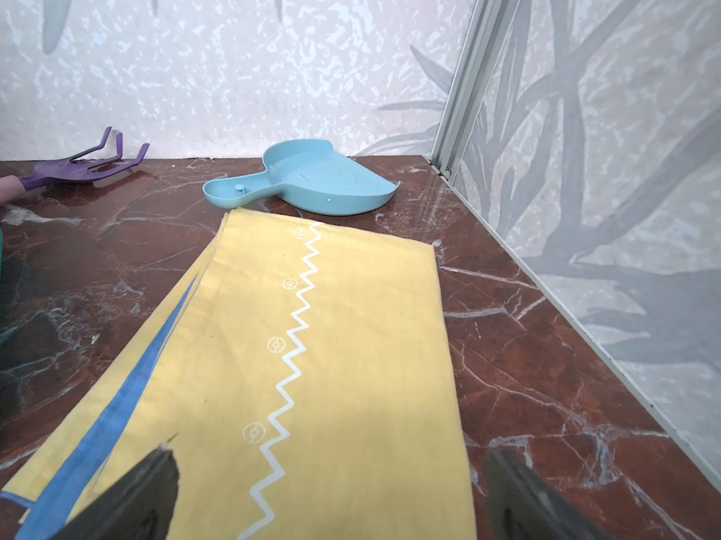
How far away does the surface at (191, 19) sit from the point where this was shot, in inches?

13.3 in

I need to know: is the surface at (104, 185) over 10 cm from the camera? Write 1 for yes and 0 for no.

1

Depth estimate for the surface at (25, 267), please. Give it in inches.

8.8 in

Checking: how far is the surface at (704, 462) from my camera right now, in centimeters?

20.9 cm

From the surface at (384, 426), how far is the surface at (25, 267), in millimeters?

285 mm

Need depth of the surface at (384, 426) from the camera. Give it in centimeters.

17.8 cm

